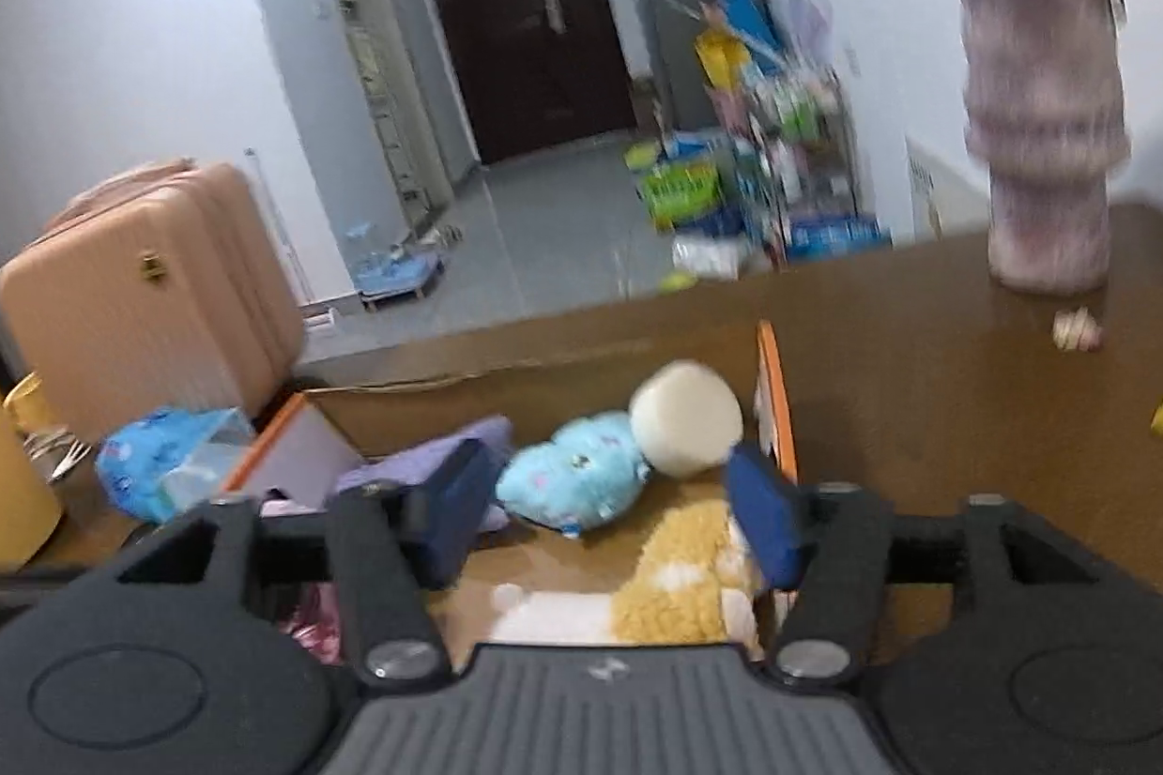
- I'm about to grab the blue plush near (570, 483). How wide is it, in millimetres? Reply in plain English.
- The blue plush near (570, 483) is roughly 81 millimetres across.
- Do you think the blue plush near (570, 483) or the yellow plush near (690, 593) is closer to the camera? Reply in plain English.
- Of the blue plush near (570, 483) and the yellow plush near (690, 593), the camera is closer to the yellow plush.
